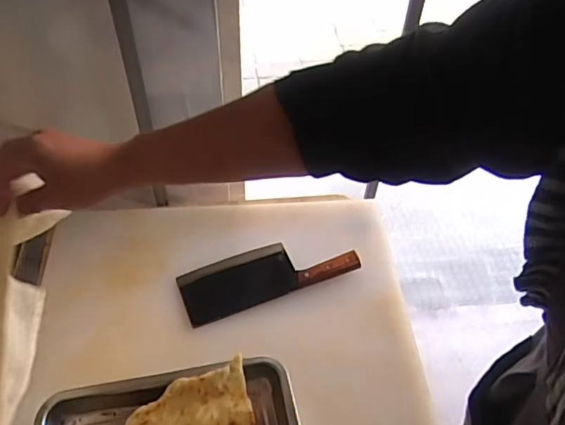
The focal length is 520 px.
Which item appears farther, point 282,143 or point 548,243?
point 282,143

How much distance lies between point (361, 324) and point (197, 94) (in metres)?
0.762

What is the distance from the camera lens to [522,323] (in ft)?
5.953

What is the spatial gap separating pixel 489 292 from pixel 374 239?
118.2cm

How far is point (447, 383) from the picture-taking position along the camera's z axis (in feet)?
5.530

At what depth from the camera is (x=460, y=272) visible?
1957mm

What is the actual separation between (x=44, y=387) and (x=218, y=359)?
0.252m

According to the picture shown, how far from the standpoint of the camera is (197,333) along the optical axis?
0.824 meters

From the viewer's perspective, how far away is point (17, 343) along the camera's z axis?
0.673m

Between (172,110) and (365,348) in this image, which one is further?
(172,110)

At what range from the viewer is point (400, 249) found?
1.909 m

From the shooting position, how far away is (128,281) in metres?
0.859

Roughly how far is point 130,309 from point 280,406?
28.6 cm

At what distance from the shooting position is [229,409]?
0.720m

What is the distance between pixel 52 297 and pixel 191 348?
0.230 metres

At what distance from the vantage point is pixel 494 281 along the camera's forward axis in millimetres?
2037

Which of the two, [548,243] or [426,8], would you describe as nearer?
[548,243]

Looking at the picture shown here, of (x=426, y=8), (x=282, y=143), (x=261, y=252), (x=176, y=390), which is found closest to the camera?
(x=282, y=143)

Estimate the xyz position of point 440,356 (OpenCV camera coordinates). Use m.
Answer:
(0.521, 0.473, 1.714)

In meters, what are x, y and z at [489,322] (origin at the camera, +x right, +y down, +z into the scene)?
(0.726, 0.386, 1.828)

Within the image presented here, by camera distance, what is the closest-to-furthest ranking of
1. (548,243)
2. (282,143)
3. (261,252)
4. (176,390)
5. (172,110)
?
(548,243) < (282,143) < (176,390) < (261,252) < (172,110)

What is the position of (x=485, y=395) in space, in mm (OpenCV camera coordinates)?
(200, 180, 515)

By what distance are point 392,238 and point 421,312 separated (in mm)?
274
